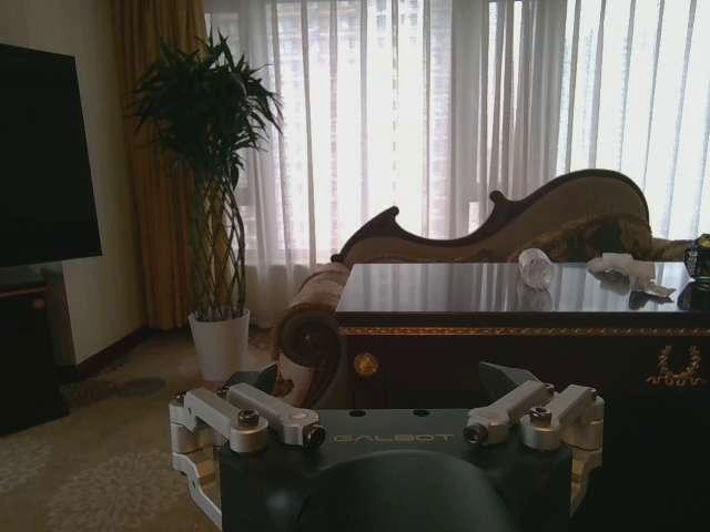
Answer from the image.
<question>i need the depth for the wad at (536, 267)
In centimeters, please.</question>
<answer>86.7cm, roughly.</answer>
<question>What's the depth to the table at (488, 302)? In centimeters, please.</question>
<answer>Roughly 79.4cm.</answer>
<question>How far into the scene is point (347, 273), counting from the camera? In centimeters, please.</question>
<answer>The depth is 208.9cm.</answer>
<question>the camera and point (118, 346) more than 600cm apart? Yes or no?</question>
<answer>no</answer>
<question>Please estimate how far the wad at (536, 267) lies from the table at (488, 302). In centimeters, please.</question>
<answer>It comes to 15.2cm.</answer>
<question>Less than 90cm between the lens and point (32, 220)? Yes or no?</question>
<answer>no</answer>
